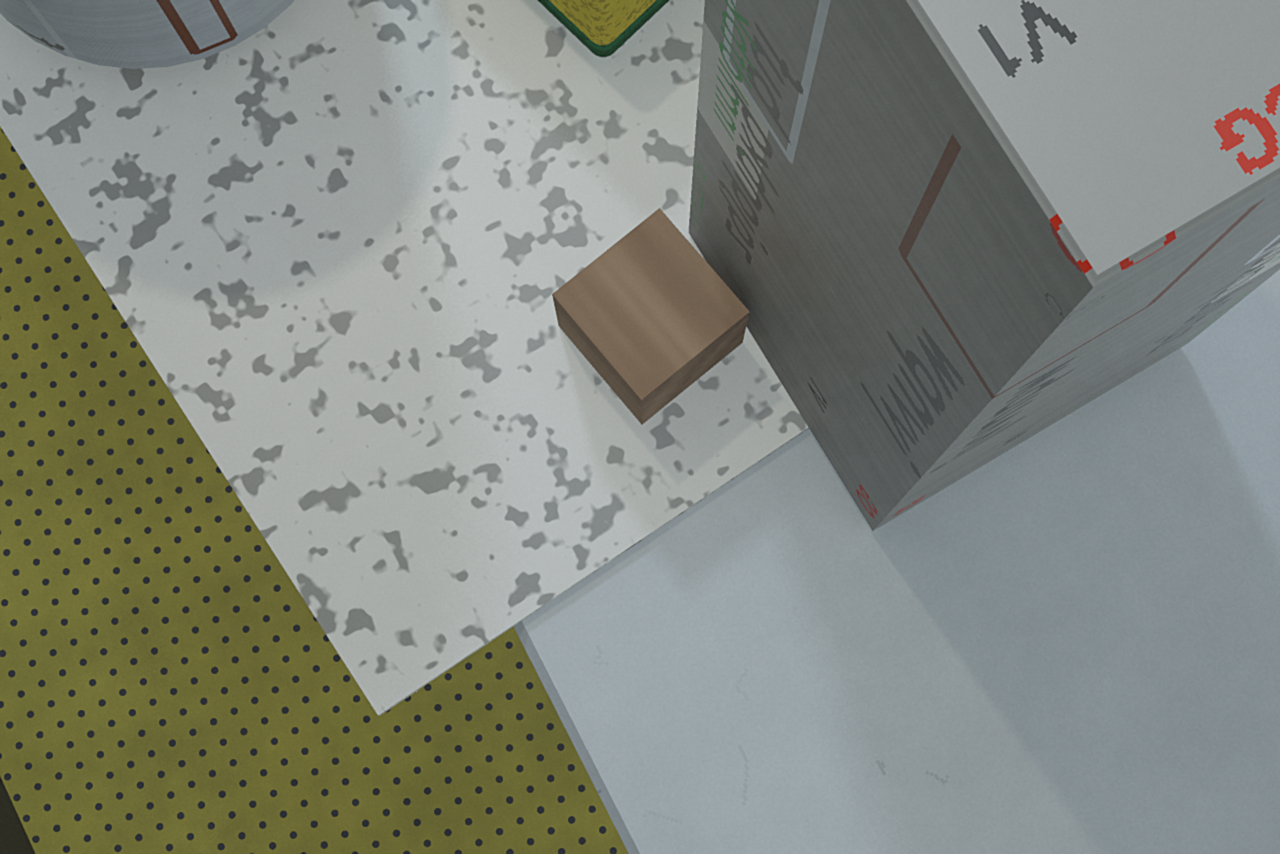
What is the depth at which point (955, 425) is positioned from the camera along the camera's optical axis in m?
0.278

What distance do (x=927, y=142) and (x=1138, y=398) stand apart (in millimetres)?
191

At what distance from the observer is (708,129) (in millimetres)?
325

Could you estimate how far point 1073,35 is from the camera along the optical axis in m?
0.198

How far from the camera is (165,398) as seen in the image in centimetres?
122.9

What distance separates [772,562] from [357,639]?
0.275 feet

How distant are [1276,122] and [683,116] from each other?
21.6 centimetres

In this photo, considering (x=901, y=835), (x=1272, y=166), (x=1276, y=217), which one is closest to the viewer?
(x=1272, y=166)

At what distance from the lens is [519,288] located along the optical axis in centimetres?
39.7

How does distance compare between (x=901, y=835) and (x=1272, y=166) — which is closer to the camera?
(x=1272, y=166)

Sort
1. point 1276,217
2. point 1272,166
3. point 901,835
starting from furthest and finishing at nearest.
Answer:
point 901,835
point 1276,217
point 1272,166

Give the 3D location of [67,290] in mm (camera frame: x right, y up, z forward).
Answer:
(-365, 87, 1242)

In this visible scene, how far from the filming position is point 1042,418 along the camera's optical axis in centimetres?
35.3

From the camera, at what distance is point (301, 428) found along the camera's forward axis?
0.392 meters

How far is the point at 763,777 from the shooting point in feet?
1.252

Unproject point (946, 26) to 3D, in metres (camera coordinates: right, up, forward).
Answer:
(0.031, 0.041, 0.199)

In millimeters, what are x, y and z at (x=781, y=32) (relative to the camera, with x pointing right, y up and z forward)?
(18, 51, 251)

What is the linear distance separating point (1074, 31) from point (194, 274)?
0.241 m

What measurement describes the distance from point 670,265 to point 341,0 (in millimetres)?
98

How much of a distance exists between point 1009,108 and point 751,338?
0.652ft

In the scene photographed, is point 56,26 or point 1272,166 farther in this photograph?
point 56,26

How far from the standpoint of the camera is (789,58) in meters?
0.254
